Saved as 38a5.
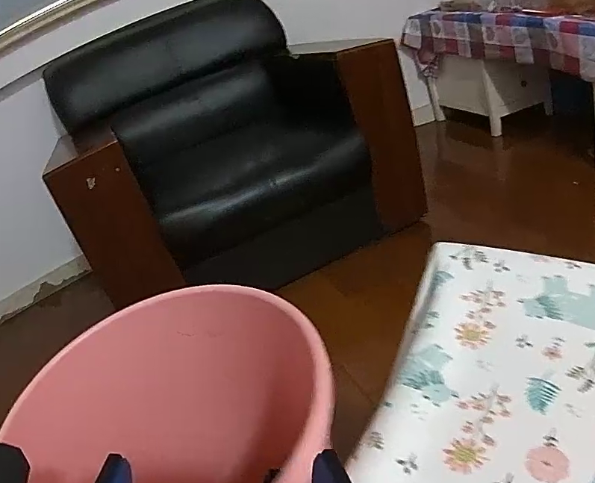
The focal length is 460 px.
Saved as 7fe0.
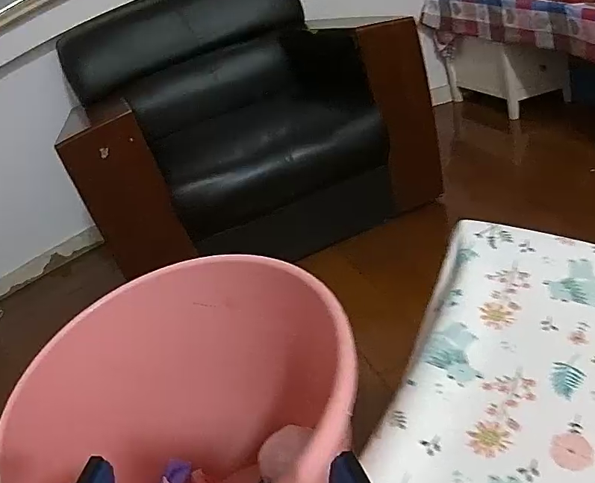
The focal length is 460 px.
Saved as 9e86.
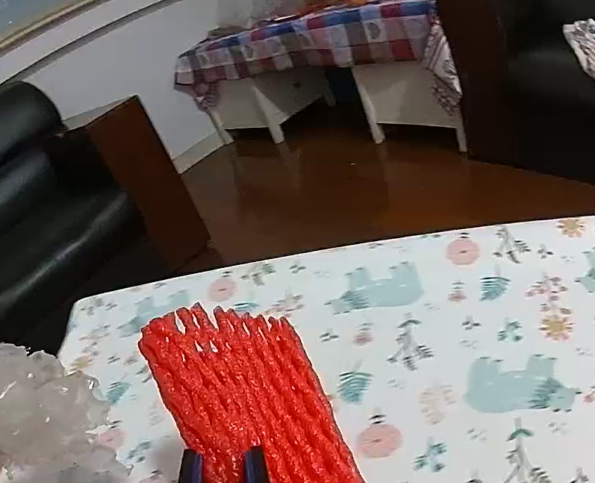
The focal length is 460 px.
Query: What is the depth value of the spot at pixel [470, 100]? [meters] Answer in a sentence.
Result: I'd say 1.263 metres.
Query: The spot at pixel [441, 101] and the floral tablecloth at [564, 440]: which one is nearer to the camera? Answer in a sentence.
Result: The floral tablecloth at [564, 440] sits closer.
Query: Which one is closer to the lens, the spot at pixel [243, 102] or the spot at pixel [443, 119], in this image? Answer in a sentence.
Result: The spot at pixel [443, 119] is the nearer one.
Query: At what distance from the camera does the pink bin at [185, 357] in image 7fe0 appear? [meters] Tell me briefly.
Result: Roughly 0.335 metres.
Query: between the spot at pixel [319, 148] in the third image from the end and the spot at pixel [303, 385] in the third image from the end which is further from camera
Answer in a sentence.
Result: The spot at pixel [319, 148] in the third image from the end is more distant.
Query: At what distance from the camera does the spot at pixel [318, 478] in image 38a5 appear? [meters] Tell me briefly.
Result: Estimated at 0.108 metres.
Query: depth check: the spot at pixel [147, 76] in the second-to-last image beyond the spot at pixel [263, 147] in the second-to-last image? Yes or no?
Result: yes
